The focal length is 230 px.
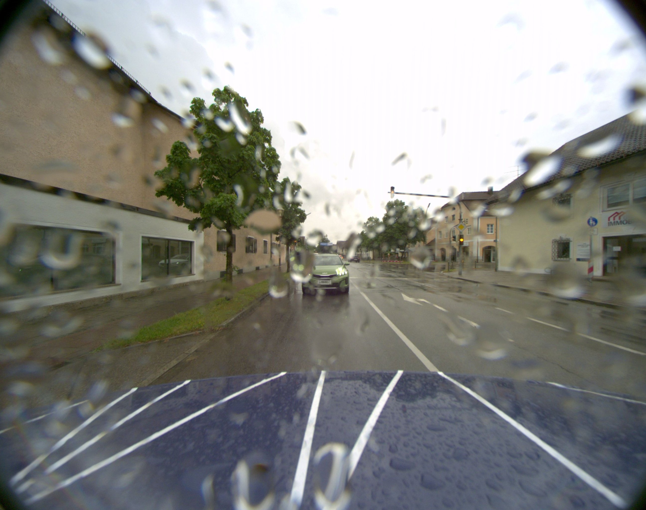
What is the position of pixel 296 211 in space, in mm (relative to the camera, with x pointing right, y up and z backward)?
(-1895, 3161, -15436)

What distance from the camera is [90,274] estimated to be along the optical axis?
8.90 metres

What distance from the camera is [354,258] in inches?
1664

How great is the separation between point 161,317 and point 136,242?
3349mm

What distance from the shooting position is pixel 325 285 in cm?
796

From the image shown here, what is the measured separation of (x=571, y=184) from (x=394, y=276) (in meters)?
11.9

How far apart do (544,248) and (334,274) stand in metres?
16.6

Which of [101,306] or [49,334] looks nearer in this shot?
[49,334]

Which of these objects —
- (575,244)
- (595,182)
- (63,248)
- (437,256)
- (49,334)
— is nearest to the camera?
(49,334)

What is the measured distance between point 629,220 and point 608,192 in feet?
6.97

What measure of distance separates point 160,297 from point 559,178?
71.1 ft

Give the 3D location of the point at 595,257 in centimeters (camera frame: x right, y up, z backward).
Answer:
(1501, 0, -1255)

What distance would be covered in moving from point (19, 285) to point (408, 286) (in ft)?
47.0

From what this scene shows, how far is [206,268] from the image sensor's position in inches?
460

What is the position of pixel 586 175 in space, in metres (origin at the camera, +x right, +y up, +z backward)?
(13.97, 4.39, -12.10)

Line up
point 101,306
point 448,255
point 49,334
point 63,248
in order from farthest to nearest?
point 448,255
point 63,248
point 101,306
point 49,334

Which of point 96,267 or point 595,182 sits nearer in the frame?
point 96,267

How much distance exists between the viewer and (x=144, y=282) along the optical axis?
26.3 feet

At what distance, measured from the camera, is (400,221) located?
4606 centimetres

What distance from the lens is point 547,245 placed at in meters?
15.3

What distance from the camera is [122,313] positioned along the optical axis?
20.1 ft

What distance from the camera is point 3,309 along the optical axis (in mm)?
4544
